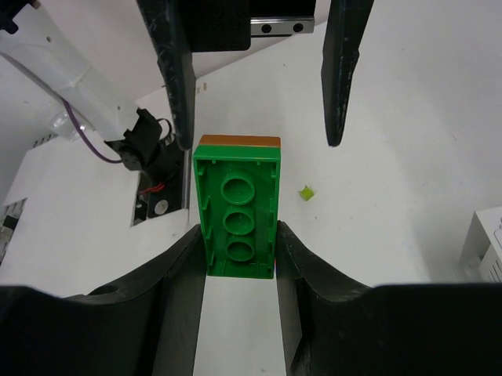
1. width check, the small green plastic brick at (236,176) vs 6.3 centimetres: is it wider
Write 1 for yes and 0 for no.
0
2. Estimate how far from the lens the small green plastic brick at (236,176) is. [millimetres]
115 millimetres.
